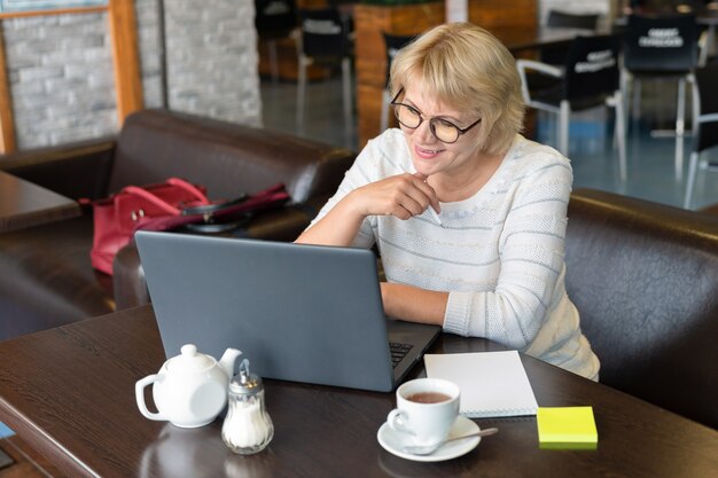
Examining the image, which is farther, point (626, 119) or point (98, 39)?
point (626, 119)

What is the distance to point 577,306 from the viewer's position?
7.68ft

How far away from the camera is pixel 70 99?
171 inches

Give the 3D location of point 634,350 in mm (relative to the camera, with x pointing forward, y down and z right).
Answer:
(2221, 246, 609)

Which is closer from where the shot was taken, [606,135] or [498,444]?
[498,444]

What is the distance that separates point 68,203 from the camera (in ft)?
9.24

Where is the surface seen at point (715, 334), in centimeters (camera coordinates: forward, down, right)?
(206, 20, 73)

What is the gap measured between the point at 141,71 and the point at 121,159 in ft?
1.98

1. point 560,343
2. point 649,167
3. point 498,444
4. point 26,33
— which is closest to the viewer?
point 498,444

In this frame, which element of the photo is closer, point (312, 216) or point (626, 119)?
point (312, 216)

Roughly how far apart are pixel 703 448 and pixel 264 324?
64 centimetres

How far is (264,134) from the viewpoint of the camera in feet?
11.5

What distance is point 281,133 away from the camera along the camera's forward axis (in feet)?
11.6

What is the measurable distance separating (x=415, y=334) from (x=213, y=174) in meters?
1.99

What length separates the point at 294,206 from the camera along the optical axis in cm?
308

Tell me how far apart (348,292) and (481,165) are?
594mm

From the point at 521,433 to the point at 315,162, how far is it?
1.92 meters

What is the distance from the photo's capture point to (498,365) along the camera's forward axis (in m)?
1.59

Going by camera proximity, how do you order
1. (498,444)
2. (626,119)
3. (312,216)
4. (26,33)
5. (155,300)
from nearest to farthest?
(498,444) < (155,300) < (312,216) < (26,33) < (626,119)

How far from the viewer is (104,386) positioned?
62.8 inches

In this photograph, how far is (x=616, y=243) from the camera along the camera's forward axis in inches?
88.7

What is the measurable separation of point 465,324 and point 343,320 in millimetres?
329

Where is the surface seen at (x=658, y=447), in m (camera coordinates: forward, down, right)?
(1.33, 0.28, 0.40)
